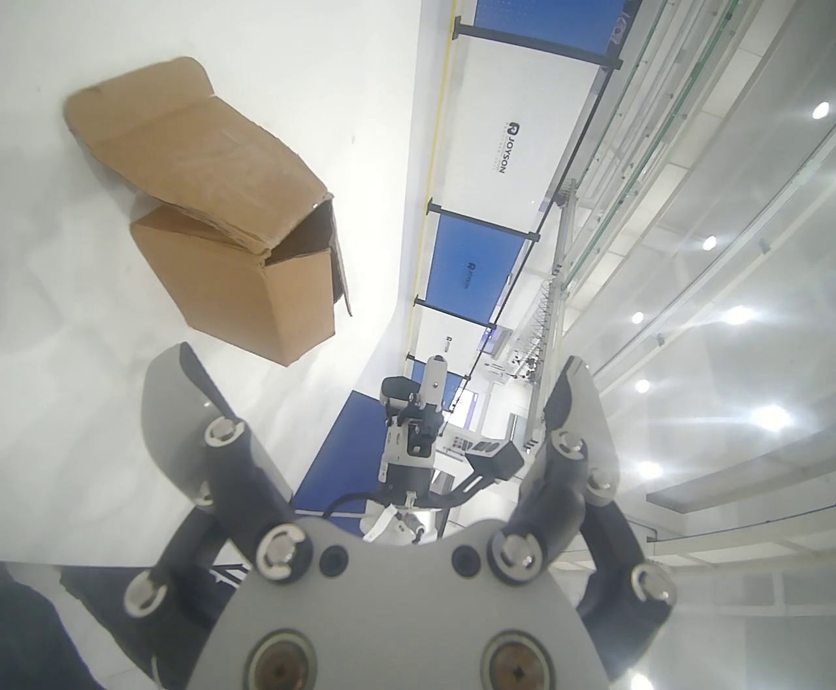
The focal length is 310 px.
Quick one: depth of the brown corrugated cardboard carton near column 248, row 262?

I'd say 0.148 m.

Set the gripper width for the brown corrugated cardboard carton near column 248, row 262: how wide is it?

Around 0.100 m across.

